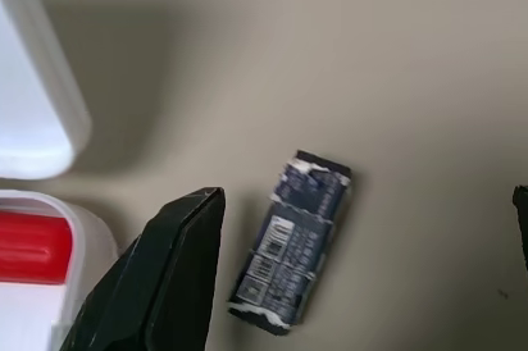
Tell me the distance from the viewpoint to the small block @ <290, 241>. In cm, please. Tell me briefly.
The estimated depth of the small block @ <290, 241> from the camera is 11.9 centimetres.
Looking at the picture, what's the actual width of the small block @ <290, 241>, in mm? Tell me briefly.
In reality, the small block @ <290, 241> is 17 millimetres wide.
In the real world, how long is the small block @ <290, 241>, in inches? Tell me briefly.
Measured end to end, the small block @ <290, 241> is approximately 1.7 inches.
